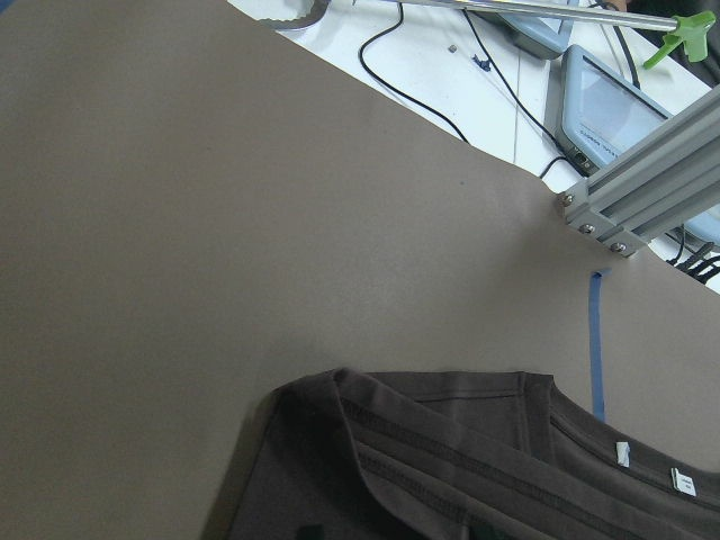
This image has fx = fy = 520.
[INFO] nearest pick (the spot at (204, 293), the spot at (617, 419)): The spot at (204, 293)
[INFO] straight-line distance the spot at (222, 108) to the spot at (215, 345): 14.0cm
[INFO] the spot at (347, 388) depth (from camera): 25.5cm
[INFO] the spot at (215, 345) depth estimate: 23.5cm
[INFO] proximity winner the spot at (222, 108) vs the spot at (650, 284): The spot at (222, 108)
